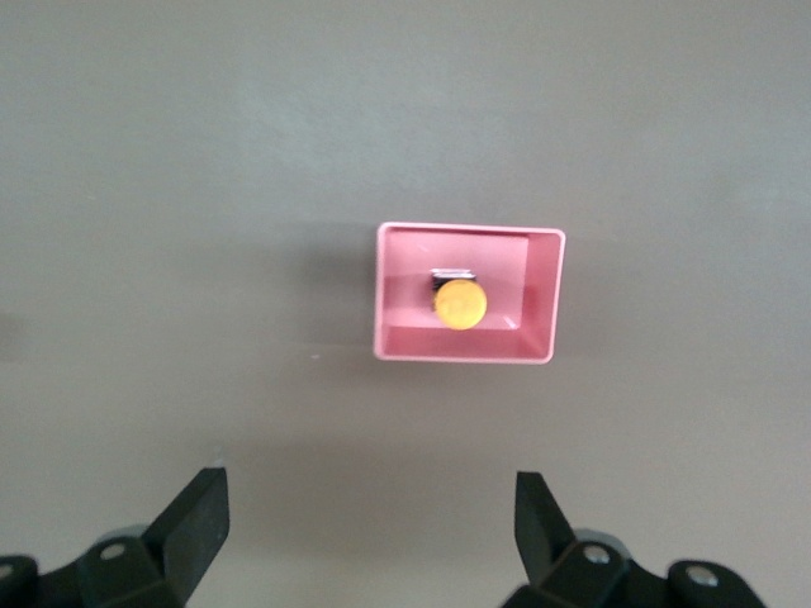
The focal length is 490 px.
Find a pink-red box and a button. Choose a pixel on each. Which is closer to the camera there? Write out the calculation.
Pink-red box: pixel (407, 300), depth ≈ 45.5 cm
Button: pixel (458, 303), depth ≈ 37.6 cm
Compare the depths: 37.6 < 45.5
Closer: button
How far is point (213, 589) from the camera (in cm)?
51.4
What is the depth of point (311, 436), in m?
0.482
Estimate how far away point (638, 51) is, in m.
0.419
